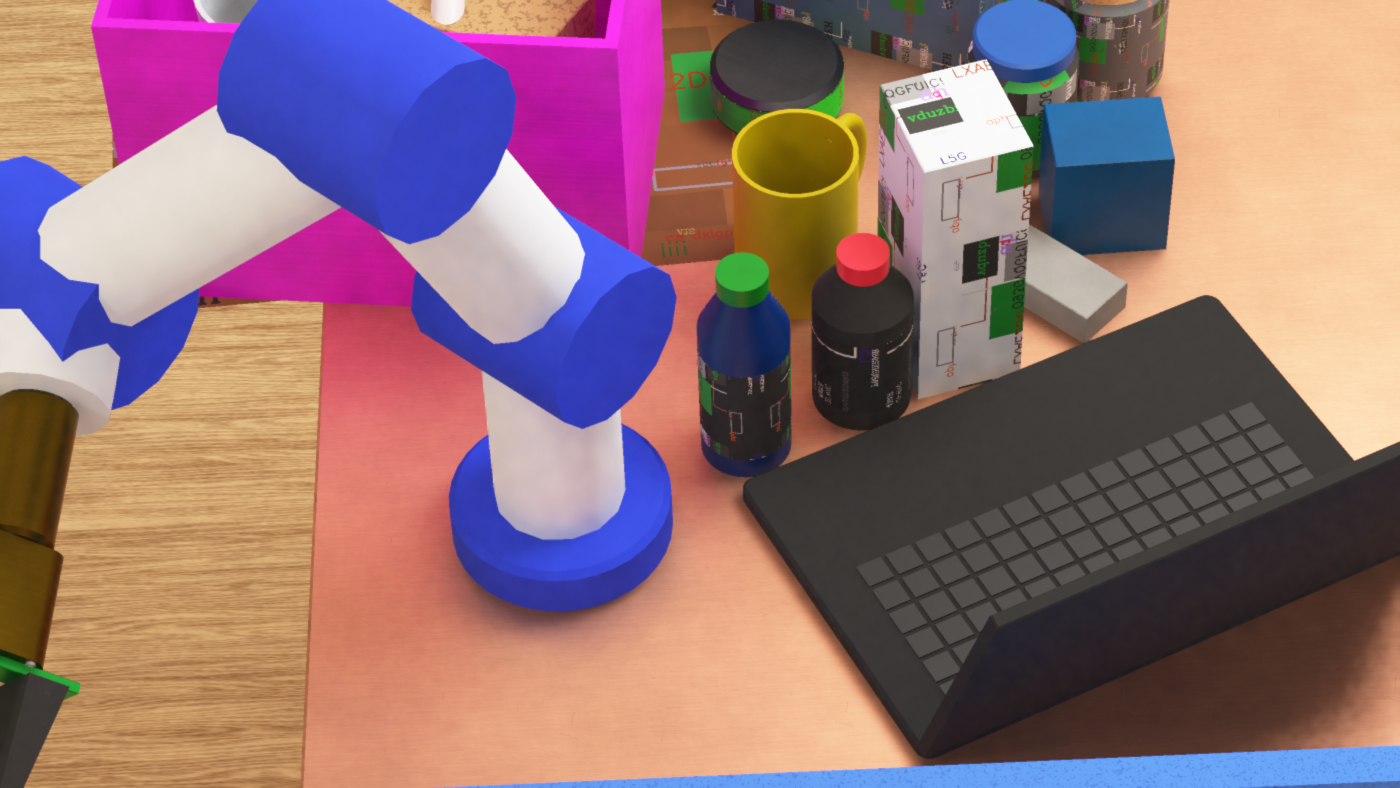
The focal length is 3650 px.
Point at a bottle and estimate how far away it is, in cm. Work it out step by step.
Location: (862, 336)
Edges: (812, 332), (912, 332)
Apparent size = 912 - 812 = 100 px
Real size ~ 5.7 cm
Depth = focal length * real size / apparent size = 3650 * 5.7 / 100 = 208.1 cm
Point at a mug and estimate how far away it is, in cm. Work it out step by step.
Location: (797, 196)
Edges: (799, 109), (799, 319)
Apparent size = 319 - 109 = 210 px
Real size ~ 12.6 cm
Depth = focal length * real size / apparent size = 3650 * 12.6 / 210 = 219.0 cm
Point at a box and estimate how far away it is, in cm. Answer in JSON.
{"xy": [957, 221], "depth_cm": 205.4}
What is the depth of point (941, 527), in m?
2.075
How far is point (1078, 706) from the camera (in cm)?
200.3
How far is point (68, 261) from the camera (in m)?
1.829
